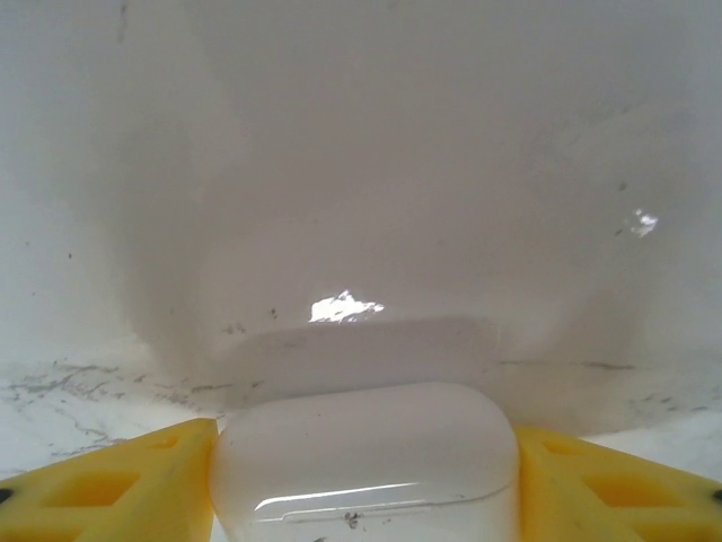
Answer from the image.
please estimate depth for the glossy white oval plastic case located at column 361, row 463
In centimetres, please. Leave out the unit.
7.7
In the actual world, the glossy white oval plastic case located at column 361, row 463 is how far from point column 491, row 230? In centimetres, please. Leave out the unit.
4.6
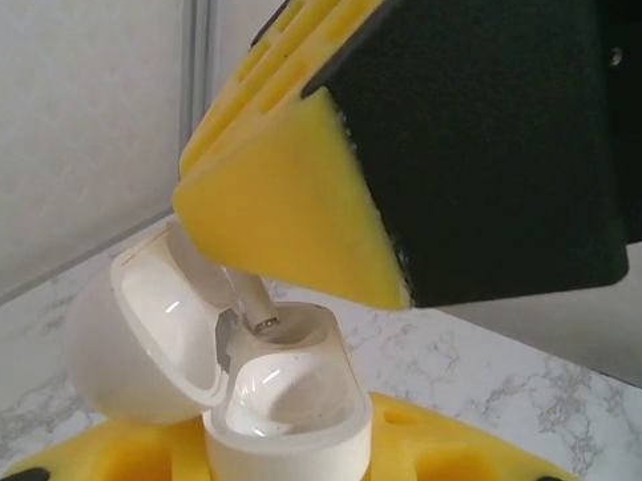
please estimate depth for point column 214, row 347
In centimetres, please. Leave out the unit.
7.3
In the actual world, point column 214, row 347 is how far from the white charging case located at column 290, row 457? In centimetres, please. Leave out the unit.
2.4
